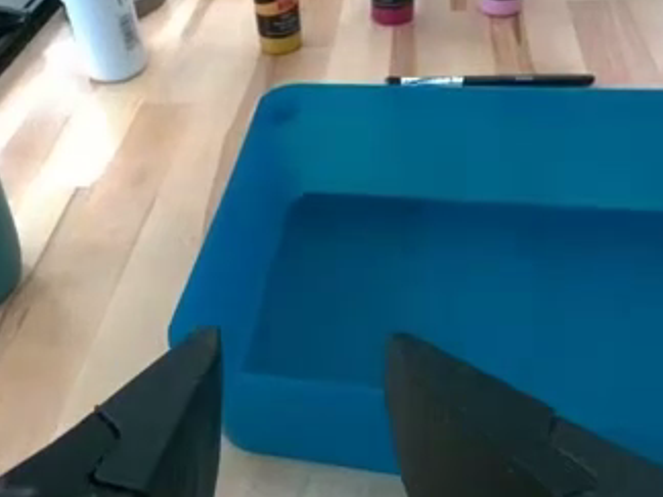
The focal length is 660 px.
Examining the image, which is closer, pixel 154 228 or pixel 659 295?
pixel 659 295

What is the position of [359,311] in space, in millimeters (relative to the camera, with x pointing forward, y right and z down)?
(328, 12, 31)

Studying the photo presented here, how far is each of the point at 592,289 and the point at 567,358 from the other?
4.5 cm

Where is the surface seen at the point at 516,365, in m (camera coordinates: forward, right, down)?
(0.304, 0.079, 0.051)

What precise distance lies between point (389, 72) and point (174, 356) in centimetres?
42.1

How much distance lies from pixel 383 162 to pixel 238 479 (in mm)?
187

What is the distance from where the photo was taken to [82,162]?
425mm

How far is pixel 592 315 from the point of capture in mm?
322

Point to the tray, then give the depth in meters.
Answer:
(545, 277), 0.339 meters

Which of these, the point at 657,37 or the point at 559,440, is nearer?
the point at 559,440

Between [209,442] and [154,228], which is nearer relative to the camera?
[209,442]

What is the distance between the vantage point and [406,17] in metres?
0.533

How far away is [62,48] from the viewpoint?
54.0 cm

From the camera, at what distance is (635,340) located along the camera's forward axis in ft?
1.021

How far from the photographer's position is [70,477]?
0.058m

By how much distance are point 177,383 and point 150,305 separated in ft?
0.867

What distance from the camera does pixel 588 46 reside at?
19.44 inches

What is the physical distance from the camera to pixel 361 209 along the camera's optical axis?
37.7 centimetres
